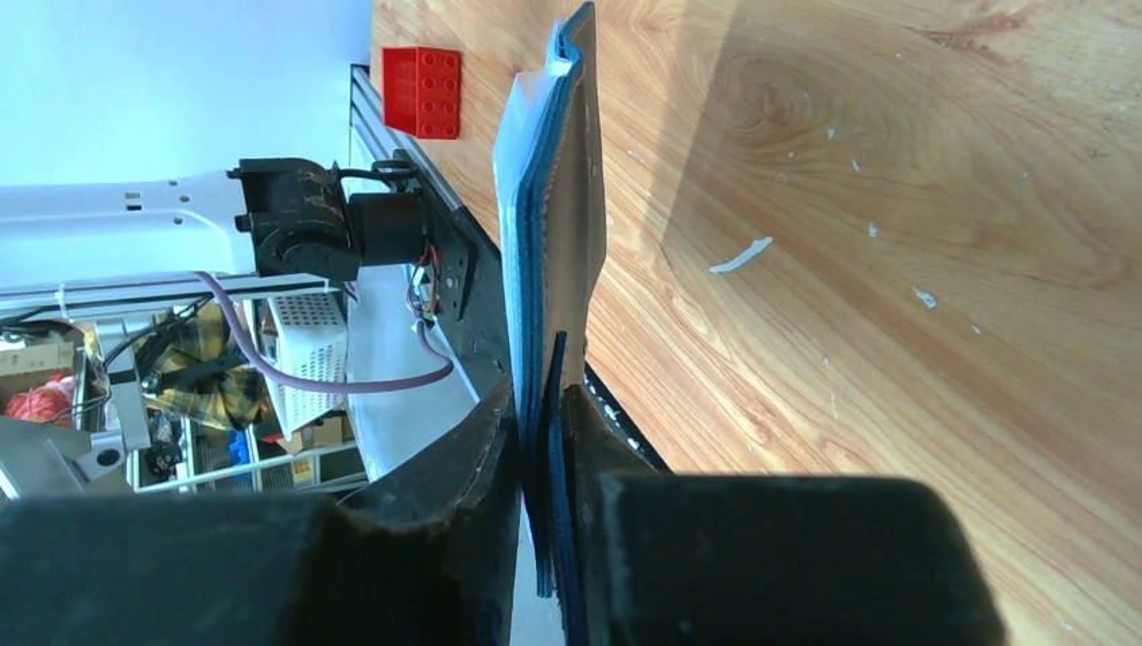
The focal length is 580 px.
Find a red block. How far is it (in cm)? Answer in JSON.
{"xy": [422, 66], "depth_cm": 41.7}
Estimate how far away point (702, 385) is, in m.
0.253
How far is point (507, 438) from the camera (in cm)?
11.0
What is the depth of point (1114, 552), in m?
0.139
